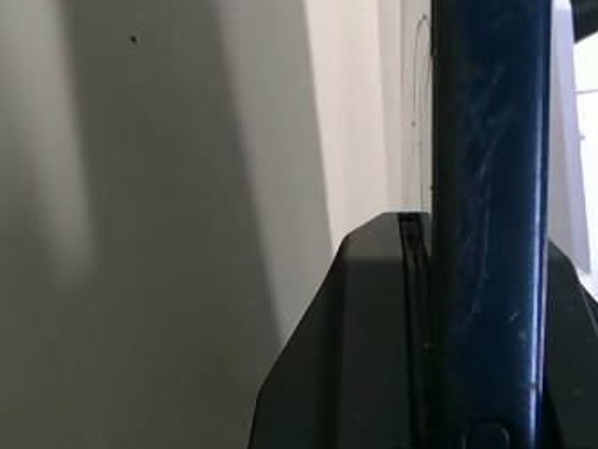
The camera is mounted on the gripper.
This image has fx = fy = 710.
front-most of the point at x=233, y=108, the phone @ x=493, y=101: phone @ x=493, y=101
distance camera to the point at x=539, y=31 (mm): 58
the point at x=589, y=331 observed depth (mm): 71
depth of the point at x=79, y=233 (mm): 98
viewer distance to the point at x=489, y=43 (mm): 58
the point at x=546, y=417/the point at x=47, y=237 farther from lens: point at x=47, y=237
range the phone @ x=493, y=101 to the point at x=489, y=43 (mm): 5
